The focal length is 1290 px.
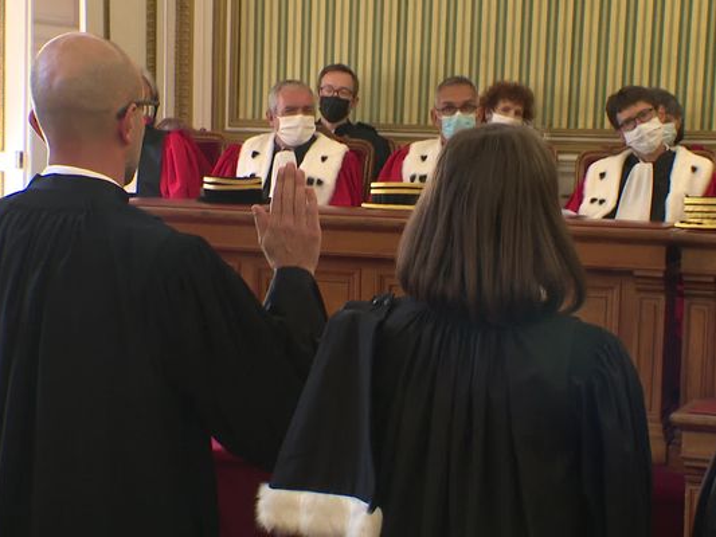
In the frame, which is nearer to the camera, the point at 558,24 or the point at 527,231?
the point at 527,231

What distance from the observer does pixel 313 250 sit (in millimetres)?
2778

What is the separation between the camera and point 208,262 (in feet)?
8.29

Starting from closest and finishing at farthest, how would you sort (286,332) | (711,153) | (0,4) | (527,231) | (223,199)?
(527,231) → (286,332) → (223,199) → (711,153) → (0,4)

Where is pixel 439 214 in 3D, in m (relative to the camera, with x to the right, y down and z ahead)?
(0.14, -0.09, 2.23)

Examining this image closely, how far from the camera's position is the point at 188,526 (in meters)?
2.60

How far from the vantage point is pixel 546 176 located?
2226 millimetres

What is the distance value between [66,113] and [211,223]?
1826 mm

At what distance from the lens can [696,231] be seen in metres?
3.82

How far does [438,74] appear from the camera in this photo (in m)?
9.25

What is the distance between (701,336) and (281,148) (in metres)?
4.82

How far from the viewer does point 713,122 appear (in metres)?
8.54

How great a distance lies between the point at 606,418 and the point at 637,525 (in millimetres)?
199

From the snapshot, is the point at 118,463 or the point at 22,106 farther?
the point at 22,106

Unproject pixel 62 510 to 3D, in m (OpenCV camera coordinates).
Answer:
(-0.58, 0.47, 2.51)

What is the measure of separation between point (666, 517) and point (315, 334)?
1383 mm

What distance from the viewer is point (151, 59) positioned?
9665 mm

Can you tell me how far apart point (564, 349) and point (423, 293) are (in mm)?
259

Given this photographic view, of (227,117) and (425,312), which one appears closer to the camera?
(425,312)

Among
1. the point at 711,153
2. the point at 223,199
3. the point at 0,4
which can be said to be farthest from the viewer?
the point at 0,4

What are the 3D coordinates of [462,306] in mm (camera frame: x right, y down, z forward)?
(178, 65, 2191)

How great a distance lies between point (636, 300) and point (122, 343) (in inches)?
72.0

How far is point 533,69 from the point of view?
8.98m
